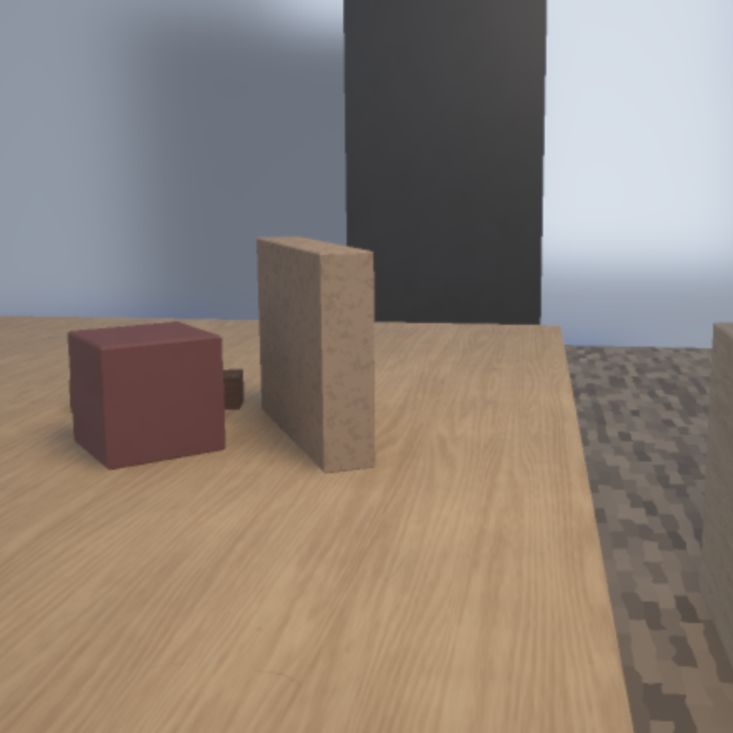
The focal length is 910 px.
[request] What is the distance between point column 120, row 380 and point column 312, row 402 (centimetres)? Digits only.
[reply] 9
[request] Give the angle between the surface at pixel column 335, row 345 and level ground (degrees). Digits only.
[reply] 90
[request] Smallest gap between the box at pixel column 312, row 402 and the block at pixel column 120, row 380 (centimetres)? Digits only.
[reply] 4
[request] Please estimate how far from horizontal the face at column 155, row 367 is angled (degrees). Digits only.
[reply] 90
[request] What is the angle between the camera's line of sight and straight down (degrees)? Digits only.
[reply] 79
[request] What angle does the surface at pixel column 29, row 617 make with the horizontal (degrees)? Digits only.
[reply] 0
